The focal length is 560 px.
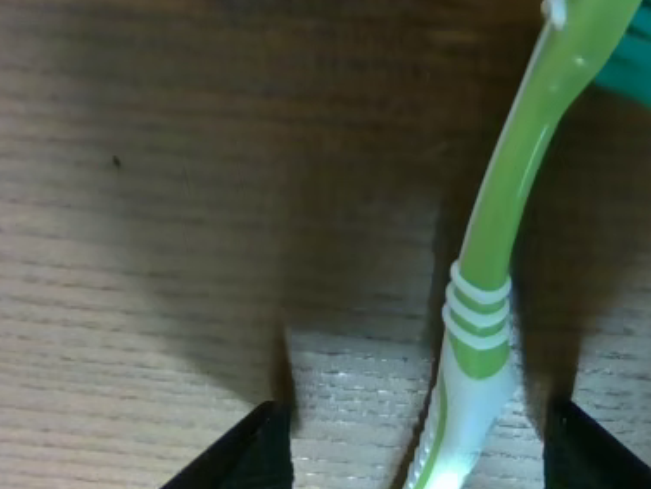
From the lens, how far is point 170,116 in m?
0.072

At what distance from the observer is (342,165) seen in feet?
0.235

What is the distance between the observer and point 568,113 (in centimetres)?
6.3

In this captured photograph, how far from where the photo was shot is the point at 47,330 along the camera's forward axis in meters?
0.095

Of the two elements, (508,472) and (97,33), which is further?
(508,472)

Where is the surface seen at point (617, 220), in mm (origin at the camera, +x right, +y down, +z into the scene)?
(39, -3, 70)

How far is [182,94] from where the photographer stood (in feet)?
0.229

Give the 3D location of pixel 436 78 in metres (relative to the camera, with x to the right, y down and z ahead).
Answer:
(0.013, -0.019, 0.064)

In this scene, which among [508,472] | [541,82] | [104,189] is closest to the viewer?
[541,82]

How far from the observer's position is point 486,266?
0.069 metres

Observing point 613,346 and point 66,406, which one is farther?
point 66,406

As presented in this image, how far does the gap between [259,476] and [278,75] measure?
0.186 ft

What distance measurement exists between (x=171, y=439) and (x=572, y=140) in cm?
8.5

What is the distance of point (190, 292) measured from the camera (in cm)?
8.6

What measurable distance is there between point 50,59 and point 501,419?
8.3 cm

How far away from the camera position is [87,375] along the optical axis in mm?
99

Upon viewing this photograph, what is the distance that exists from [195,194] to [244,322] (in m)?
0.022

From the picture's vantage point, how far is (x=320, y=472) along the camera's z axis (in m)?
0.106

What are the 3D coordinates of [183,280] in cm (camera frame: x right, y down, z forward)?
(-2.0, 0.5, 8.5)

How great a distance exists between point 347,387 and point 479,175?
43 millimetres

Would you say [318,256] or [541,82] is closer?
[541,82]

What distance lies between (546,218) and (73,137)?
6.2 cm

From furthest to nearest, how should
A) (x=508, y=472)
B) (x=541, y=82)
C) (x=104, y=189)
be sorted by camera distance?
1. (x=508, y=472)
2. (x=104, y=189)
3. (x=541, y=82)
